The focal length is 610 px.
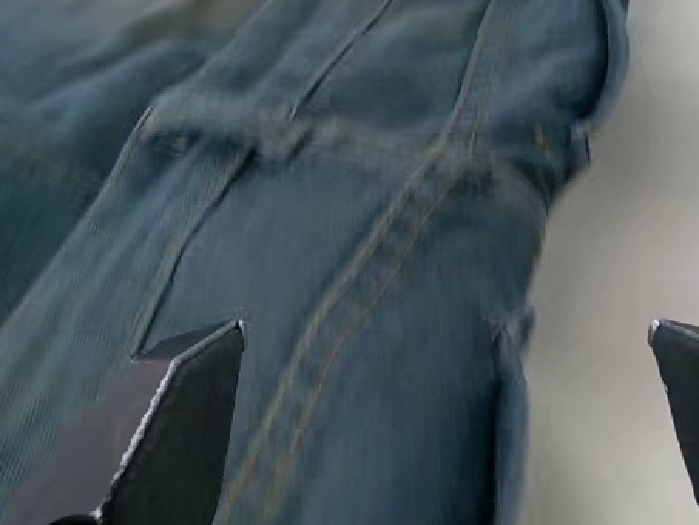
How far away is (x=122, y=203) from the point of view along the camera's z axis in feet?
0.583

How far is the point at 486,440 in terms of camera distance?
11.9cm

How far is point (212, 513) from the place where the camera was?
0.085 meters

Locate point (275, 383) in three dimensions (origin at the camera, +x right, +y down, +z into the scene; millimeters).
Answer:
(-16, 26, 130)

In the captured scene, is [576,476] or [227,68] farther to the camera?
[227,68]

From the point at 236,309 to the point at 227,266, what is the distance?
1.3cm

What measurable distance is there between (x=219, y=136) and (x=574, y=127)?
0.351ft

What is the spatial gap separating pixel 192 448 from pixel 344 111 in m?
0.140

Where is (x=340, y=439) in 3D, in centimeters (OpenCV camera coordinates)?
(-0.2, 3.5, 12.0)

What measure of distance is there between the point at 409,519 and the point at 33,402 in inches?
3.54

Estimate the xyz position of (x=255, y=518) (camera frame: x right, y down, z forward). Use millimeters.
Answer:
(-18, 50, 117)

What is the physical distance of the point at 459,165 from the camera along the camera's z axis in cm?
15.8

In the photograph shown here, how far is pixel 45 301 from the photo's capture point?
159 mm

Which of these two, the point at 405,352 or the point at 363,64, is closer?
the point at 405,352

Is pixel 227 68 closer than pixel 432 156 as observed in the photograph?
No

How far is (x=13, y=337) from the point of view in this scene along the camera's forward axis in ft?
0.506

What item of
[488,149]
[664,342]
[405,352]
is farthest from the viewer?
[488,149]

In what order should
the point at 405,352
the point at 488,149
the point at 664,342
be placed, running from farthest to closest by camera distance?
the point at 488,149, the point at 405,352, the point at 664,342

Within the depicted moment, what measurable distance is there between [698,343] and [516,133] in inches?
4.40

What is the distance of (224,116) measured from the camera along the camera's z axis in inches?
7.22

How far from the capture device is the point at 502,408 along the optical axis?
0.120 m

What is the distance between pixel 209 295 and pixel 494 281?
6.8 cm

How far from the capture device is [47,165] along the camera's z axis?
198mm
